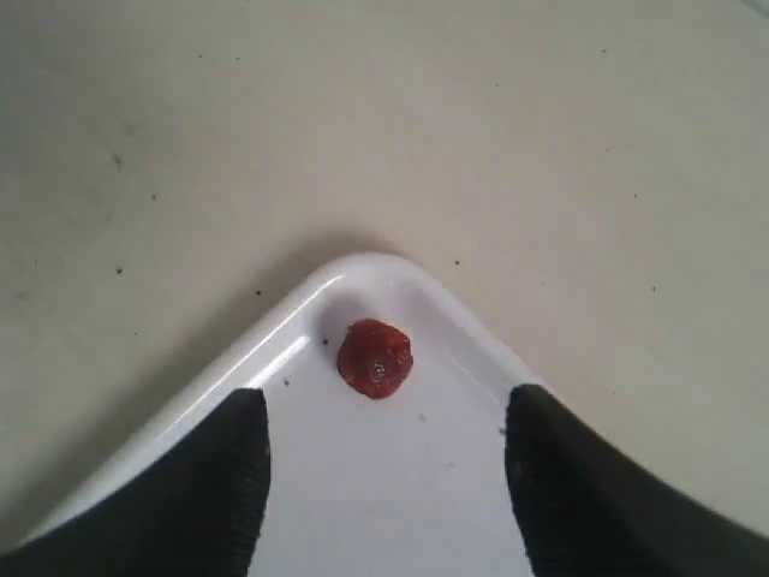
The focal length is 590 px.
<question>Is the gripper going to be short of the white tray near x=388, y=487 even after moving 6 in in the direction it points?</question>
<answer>no</answer>
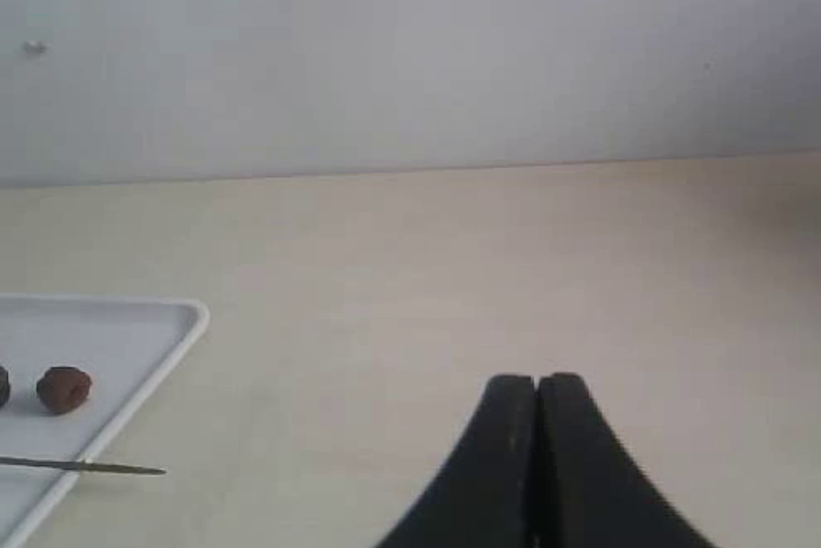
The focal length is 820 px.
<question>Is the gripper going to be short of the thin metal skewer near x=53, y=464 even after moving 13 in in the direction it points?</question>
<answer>no</answer>
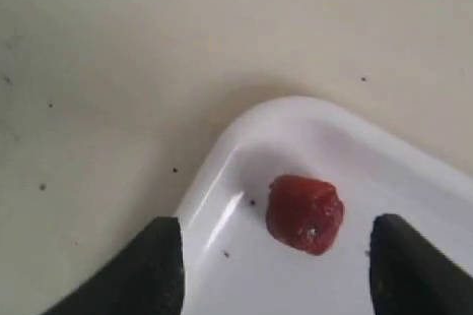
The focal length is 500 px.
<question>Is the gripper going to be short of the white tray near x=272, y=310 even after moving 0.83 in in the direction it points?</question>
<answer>yes</answer>
